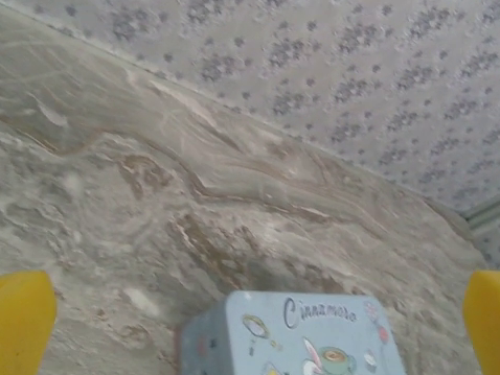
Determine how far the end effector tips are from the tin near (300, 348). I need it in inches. The fingertips are 8.9 inches from the tin near (300, 348).
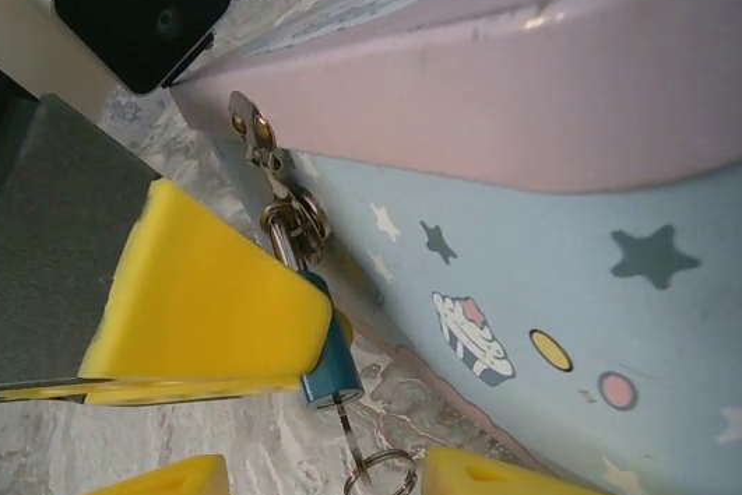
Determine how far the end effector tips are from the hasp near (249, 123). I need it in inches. The fingertips are 2.7 inches from the hasp near (249, 123).
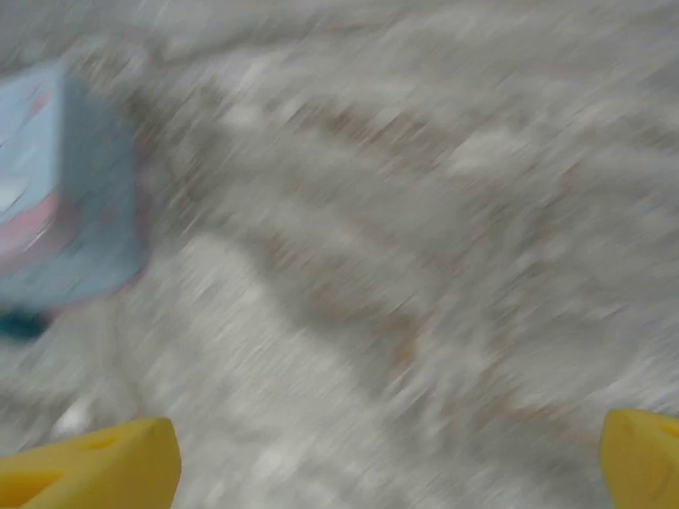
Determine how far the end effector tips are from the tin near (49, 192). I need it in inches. The fingertips are 9.6 inches from the tin near (49, 192).
